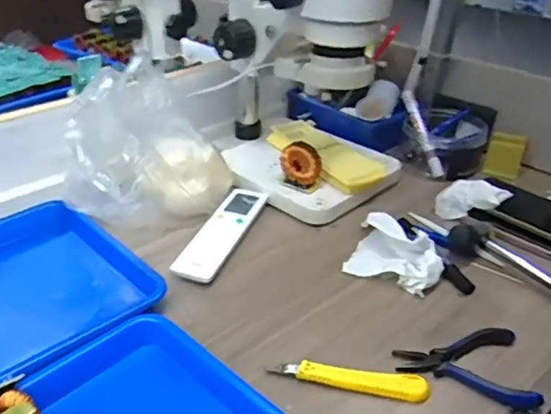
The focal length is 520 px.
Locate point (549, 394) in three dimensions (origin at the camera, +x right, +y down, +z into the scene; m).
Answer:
(0.233, 0.162, 0.463)

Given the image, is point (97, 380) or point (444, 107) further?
point (444, 107)

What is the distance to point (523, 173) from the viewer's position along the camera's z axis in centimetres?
83.2

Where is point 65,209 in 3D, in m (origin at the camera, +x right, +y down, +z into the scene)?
(-0.262, 0.004, 0.625)

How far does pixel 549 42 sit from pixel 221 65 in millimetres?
932

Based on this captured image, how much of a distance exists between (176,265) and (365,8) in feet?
1.157

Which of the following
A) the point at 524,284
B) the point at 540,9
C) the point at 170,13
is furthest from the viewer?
the point at 540,9

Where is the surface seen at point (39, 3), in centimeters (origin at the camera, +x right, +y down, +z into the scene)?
(-95.0, -80.8, 205.9)

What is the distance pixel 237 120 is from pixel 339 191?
0.224 m

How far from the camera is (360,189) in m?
0.705

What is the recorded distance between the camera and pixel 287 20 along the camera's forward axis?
2.170ft

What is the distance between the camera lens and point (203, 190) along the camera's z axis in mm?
664

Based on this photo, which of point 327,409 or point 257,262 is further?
point 257,262

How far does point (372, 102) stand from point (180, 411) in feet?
1.896

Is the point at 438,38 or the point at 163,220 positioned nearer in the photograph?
the point at 163,220

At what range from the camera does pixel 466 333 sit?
1.725 feet

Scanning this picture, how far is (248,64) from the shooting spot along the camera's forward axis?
0.740 meters

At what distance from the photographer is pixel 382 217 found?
0.631 m

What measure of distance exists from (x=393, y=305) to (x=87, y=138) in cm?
37.1

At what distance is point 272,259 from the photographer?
634 mm

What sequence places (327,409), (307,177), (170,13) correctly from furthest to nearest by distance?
(170,13) > (307,177) > (327,409)

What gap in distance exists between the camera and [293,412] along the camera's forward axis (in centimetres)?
43.1

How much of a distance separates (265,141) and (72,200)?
12.18 inches
